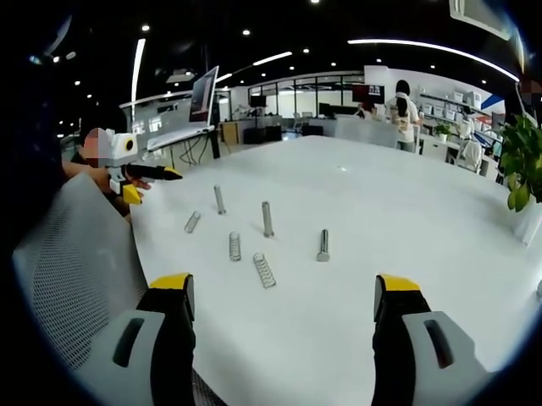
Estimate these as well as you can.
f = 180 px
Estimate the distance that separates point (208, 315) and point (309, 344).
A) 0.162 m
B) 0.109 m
B
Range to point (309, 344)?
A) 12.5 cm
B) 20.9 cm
A
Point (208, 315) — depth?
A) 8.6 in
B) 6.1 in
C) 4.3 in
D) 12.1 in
B
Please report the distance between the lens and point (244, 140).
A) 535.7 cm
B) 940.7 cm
A
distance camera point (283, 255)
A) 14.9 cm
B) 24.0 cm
B
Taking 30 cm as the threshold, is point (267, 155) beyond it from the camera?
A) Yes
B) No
A
